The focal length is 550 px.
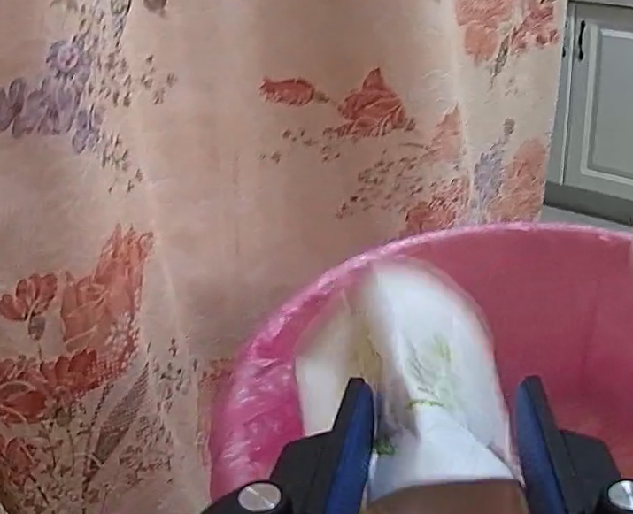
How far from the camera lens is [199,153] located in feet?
0.921

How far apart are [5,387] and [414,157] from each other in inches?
10.66

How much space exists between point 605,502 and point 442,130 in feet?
1.013

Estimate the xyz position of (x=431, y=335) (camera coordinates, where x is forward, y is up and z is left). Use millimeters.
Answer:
(133, -20, -28)

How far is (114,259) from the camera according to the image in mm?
219

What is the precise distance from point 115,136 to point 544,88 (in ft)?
1.551

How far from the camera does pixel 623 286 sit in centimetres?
24.6

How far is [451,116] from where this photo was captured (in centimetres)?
35.4

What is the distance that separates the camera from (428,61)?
1.052ft

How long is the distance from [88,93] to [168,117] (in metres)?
0.068

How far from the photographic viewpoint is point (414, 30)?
308 mm

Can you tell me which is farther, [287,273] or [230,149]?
[287,273]

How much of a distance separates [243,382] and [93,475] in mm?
103

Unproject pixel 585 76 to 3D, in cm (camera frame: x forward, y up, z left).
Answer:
(153.5, 59.4, -84.0)

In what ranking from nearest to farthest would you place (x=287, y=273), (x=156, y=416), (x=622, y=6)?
(x=156, y=416) → (x=287, y=273) → (x=622, y=6)

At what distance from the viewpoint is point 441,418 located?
0.106m

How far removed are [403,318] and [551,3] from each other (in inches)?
20.18

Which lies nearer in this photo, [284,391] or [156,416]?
[284,391]

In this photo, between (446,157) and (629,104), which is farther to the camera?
(629,104)

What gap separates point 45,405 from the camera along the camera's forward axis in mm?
201

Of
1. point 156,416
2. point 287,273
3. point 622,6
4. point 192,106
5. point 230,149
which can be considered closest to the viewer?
point 156,416

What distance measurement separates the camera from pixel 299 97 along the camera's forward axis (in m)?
0.317

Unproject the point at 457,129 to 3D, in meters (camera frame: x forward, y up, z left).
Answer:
(0.367, 0.090, -0.097)
